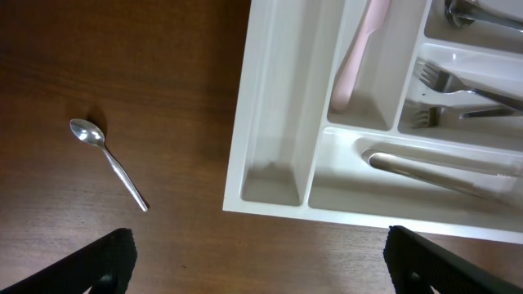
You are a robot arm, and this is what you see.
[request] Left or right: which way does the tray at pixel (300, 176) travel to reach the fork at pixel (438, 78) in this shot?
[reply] right
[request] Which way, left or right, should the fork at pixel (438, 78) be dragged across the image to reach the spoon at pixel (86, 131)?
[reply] left
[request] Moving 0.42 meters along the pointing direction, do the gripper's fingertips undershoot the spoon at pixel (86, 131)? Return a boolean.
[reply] false
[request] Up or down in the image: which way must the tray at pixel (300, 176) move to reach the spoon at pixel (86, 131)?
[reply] up
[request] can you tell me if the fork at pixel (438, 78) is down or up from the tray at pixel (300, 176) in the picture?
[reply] up
